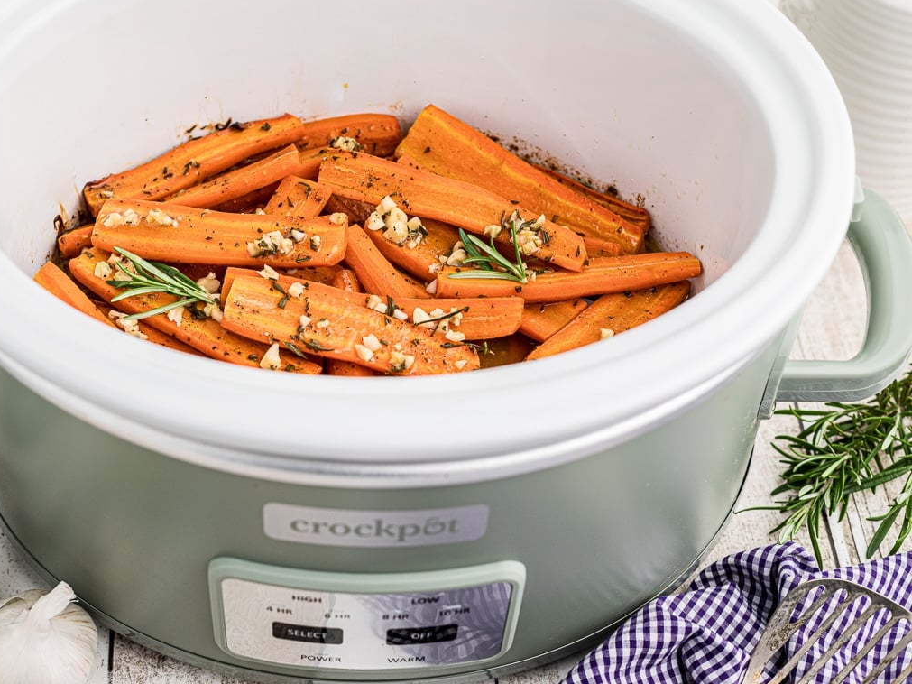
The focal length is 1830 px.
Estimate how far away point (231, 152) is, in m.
0.735
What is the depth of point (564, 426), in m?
0.530
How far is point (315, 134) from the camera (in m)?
0.754
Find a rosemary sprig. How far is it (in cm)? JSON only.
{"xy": [156, 285], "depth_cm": 65.2}
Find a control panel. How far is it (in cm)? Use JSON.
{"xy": [365, 616], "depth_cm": 60.0}
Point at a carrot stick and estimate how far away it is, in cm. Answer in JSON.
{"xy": [404, 308], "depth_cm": 66.2}
